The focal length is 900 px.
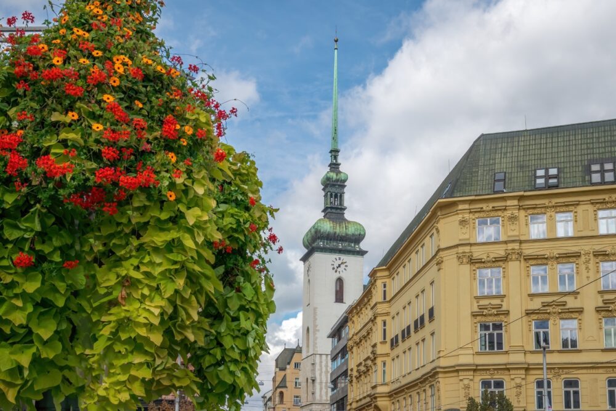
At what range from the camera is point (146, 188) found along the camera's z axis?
11.2m

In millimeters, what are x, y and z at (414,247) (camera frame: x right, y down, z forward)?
(7795, 3055, 65688)

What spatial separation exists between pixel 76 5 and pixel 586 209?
4535 centimetres

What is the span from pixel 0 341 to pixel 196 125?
373 cm

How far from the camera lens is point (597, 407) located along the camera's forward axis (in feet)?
162

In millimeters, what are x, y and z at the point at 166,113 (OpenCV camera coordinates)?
(-1891, -1230, 11992)

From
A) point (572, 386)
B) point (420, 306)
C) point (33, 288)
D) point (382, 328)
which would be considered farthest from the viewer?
point (382, 328)

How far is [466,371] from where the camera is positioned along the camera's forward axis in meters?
53.0

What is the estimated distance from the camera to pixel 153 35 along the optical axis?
12.9m

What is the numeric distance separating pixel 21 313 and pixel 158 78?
3.60m

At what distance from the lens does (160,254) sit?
1095cm

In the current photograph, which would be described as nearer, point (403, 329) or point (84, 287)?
point (84, 287)

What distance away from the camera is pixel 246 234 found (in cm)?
1271

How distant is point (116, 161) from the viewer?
1126 centimetres

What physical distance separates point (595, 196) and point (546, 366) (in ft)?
33.9

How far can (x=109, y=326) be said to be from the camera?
1074cm

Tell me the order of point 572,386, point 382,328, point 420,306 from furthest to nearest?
point 382,328
point 420,306
point 572,386

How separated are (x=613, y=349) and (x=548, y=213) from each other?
8.74 m

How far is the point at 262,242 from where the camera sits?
13.4 metres

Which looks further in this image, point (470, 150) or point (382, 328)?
point (382, 328)

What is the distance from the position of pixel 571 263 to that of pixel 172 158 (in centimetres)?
4516

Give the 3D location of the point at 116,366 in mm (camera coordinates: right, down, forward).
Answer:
(-2290, 1925, 10781)

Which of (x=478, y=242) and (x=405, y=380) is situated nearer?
(x=478, y=242)
